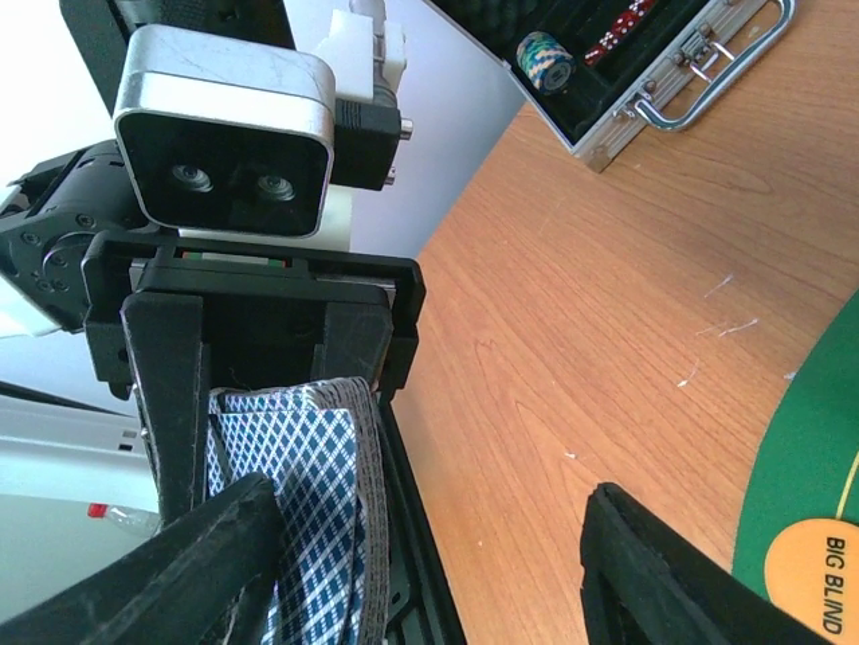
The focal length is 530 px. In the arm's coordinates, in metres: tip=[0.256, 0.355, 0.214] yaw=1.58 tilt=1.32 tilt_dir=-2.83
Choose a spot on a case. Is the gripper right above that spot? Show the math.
Case: at (615, 97)
Where the gripper would land: (437, 499)
Offset right in the image ≈ 0.012 m
Offset up in the image ≈ 0.331 m
Image right, in the arm's axes = (cos(yaw), sin(yaw)) = (cos(1.58), sin(1.58)) = (-0.009, 1.000)
Image up, in the arm's axes = (-sin(yaw), cos(yaw)) = (-1.000, -0.009)
Move = offset right * image right + offset up * image up = 0.012 * (-0.009, 1.000) + 0.331 * (-1.000, -0.009) = (-0.331, 0.009) m
Goal = tip + move = (0.256, 0.355) + (-0.331, 0.009) = (-0.075, 0.364) m
Distance to move = sqrt((-0.331)^2 + 0.009^2) = 0.331 m
Lined up (within 0.02 m)? 0.331 >= 0.02, so no
